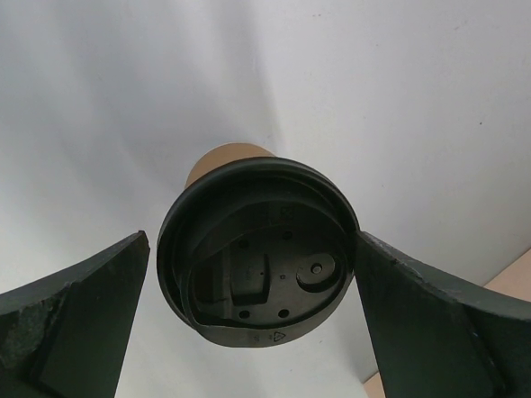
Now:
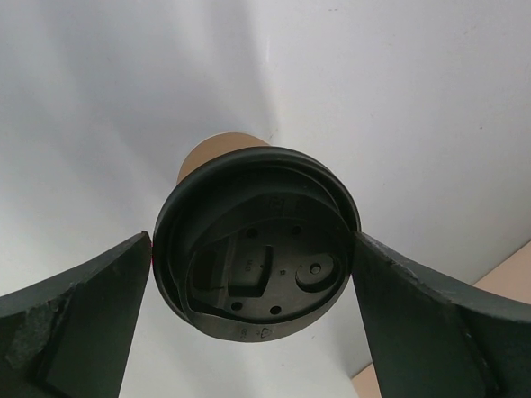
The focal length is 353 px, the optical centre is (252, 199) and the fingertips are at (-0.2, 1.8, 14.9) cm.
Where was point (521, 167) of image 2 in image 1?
[525, 161]
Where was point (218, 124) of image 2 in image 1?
[221, 134]
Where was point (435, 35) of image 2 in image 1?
[423, 33]
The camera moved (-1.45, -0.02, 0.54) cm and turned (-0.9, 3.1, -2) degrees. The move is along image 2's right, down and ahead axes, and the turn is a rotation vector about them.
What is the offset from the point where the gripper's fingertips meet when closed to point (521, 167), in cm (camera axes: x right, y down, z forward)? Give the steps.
Match in image 1: (525, 161)
Lens distortion: small
Without the rotation = (525, 161) rotated by (0.9, -3.1, 2) degrees = (497, 166)
Parallax in x = 497 - 521 = -24 px
Pixels from centre = 497 - 252 = 245 px
Depth = (focal length * move right - pixels from centre * move ahead) / parallax = (353 * (-1.45) - 245 * 0.54) / (-24) = (-511.85 - 132.3) / (-24) = -644.15 / (-24) = 26.8 cm
Right of the camera ≈ 20.7 cm
Down from the camera ≈ -2.4 cm
From the fingertips = (right, down, depth) - fingertips = (20.7, -2.4, 26.8) - (-0.2, 1.8, 14.9) = (20.9, -4.2, 11.9) cm
Between the fingers? no
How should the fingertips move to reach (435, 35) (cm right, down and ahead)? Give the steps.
Match in image 1: (423, 33)
Lens distortion: small
Without the rotation = (423, 33) rotated by (0.9, -3.1, 2) degrees = (407, 36)
Parallax in x = 407 - 435 = -28 px
Pixels from centre = 407 - 252 = 155 px
Depth = (focal length * move right - pixels from centre * move ahead) / parallax = (353 * (-1.45) - 155 * 0.54) / (-28) = (-511.85 - 83.7) / (-28) = -595.55 / (-28) = 21.3 cm
Right of the camera ≈ 11.2 cm
Down from the camera ≈ -10.0 cm
From the fingertips = (right, down, depth) - fingertips = (11.2, -10.0, 21.3) - (-0.2, 1.8, 14.9) = (11.4, -11.8, 6.4) cm
Between the fingers? no
